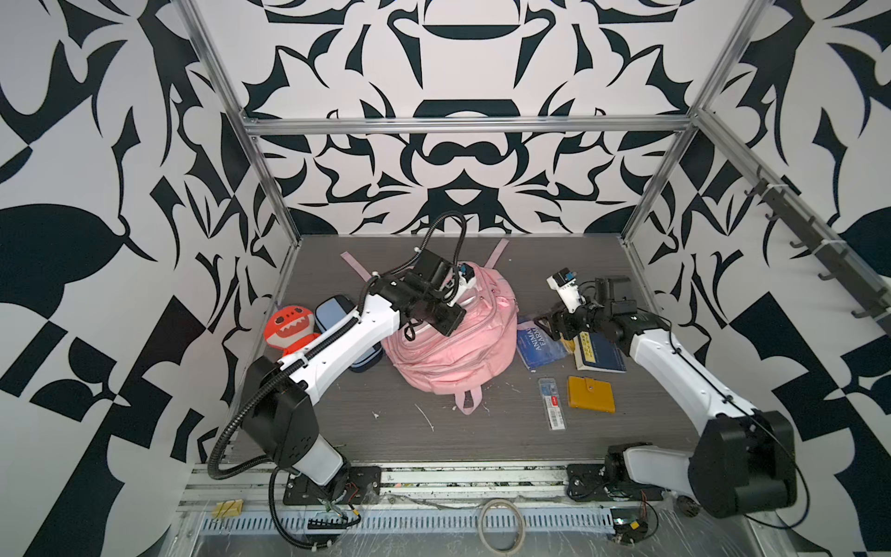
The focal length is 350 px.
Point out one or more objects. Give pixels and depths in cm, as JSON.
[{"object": "black hook rail", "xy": [784, 204], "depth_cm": 66.4}, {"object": "clear pen refill box", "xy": [551, 401], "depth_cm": 85.5}, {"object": "roll of clear tape", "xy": [516, 547], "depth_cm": 67.0}, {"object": "yellow tape piece", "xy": [227, 508], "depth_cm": 71.4}]
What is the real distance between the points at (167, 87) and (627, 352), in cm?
102.7
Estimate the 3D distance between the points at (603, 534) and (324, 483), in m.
0.556
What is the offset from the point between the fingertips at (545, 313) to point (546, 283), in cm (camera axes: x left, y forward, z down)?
1.6, -6.9, -7.6
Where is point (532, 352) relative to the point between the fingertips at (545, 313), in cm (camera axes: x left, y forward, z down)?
1.1, 8.5, 11.4
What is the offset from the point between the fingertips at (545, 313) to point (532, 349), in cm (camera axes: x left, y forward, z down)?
0.9, 9.4, 10.8
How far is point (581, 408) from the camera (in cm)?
85.8
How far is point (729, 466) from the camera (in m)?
0.412
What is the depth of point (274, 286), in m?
1.181
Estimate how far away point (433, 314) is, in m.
0.684
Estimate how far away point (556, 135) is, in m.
1.010
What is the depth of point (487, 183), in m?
1.130
